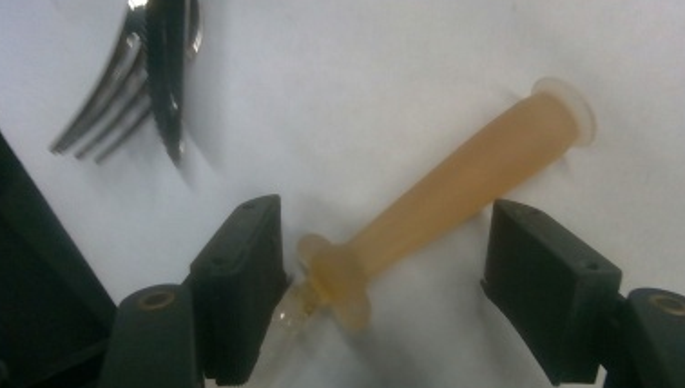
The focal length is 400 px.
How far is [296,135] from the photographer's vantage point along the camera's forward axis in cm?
11.4

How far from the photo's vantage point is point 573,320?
6.4cm

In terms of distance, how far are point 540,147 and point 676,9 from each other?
59 mm

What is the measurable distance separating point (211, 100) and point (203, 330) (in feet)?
0.24

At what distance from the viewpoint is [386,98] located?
4.48 inches

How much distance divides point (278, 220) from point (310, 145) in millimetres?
27

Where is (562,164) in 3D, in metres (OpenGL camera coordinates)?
(0.062, 0.008, -0.110)

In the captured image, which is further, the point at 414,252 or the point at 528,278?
the point at 414,252

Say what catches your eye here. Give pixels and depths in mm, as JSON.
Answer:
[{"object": "metal fork", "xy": [109, 116], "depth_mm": 116}, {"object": "dark blade", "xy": [169, 62], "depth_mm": 110}, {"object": "amber plastic handle", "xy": [455, 189], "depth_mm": 106}]

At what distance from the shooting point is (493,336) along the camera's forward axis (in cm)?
10.7

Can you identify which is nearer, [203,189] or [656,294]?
[656,294]

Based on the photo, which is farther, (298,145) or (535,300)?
(298,145)

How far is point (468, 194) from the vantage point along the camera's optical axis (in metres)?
0.11

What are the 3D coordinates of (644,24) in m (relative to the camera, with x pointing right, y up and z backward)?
(0.087, 0.049, -0.112)

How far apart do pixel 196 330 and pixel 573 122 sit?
0.354 ft

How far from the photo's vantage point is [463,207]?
4.21 inches

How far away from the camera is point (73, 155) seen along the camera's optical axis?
11.7cm

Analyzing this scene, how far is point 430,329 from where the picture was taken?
108 millimetres
